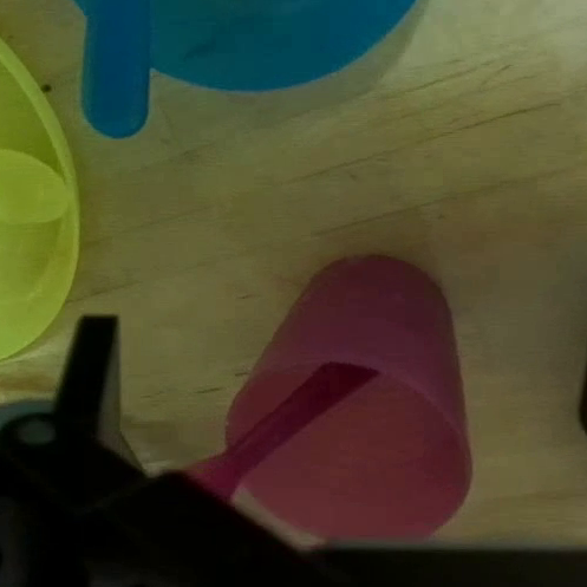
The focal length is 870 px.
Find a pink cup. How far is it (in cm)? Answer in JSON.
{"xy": [349, 456], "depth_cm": 29.4}
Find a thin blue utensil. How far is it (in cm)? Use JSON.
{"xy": [117, 17], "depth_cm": 26.2}
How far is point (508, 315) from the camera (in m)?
0.322
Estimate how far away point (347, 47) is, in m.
0.246
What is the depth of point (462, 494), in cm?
26.1
